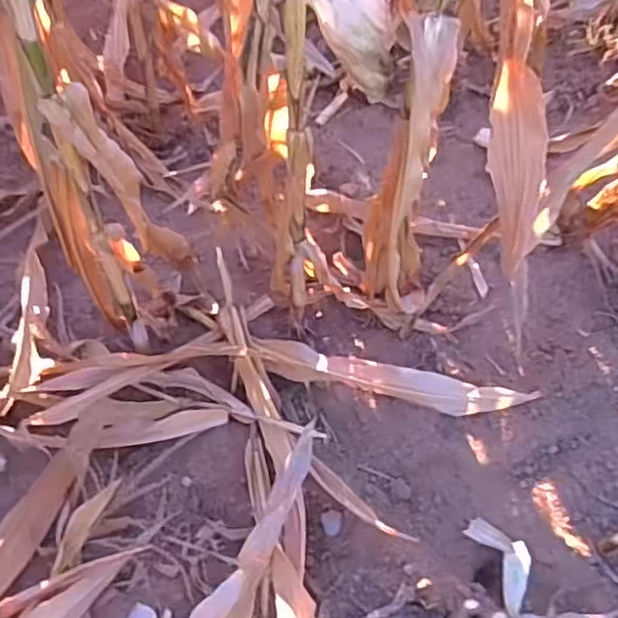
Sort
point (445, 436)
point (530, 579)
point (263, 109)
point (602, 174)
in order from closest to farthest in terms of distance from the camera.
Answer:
point (263, 109)
point (530, 579)
point (445, 436)
point (602, 174)

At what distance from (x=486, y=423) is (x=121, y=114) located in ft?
4.003

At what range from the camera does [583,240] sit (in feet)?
5.207

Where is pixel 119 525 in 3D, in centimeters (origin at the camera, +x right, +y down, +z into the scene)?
(-35.2, 40.4, 119.8)

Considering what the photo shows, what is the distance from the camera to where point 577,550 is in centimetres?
114.4

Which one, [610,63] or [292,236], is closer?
[292,236]

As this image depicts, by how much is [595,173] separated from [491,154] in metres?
0.537

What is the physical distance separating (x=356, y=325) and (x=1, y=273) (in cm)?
87.4

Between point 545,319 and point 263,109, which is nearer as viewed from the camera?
point 263,109

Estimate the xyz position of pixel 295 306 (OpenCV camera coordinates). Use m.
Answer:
(-0.027, -0.004, 1.322)

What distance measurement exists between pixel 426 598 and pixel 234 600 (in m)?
0.446

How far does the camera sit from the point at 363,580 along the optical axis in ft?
3.740

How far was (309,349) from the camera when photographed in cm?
136.4

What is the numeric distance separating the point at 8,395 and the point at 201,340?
0.402m

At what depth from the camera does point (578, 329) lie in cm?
144.8

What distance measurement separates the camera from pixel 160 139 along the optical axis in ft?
6.072

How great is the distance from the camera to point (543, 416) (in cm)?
133.0

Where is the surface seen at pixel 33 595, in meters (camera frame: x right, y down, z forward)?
(-0.476, 0.497, 1.106)

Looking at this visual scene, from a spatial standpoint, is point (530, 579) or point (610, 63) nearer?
point (530, 579)

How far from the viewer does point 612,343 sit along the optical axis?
143.2cm

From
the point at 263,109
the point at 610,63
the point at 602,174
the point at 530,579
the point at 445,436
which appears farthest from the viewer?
the point at 610,63

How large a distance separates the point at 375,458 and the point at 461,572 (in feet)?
0.835

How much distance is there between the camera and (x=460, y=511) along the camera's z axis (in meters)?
1.219
